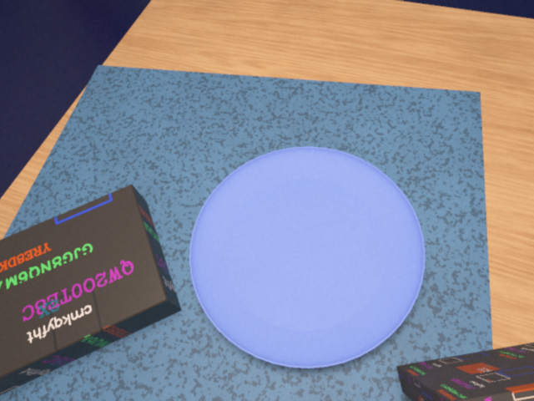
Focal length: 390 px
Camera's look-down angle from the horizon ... 61 degrees
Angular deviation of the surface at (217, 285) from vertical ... 72 degrees
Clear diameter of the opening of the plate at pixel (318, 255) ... 165 millimeters
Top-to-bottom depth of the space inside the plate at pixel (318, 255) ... 10 millimeters
